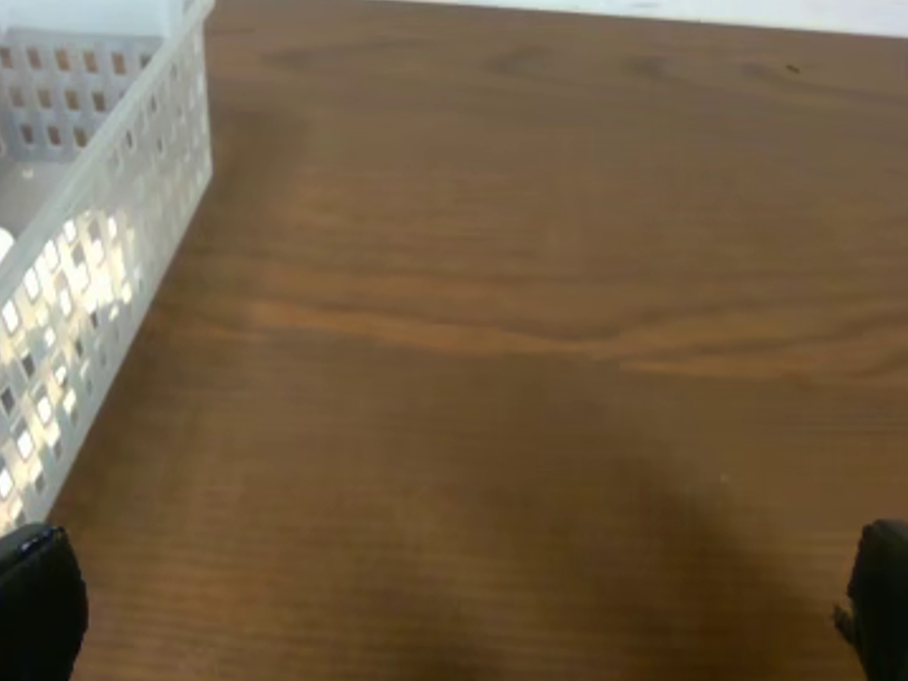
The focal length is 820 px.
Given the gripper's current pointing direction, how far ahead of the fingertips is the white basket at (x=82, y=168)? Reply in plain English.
17.6 centimeters in the pointing direction.
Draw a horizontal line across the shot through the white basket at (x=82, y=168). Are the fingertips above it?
No.
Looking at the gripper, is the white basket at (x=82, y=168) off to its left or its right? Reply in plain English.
Left.
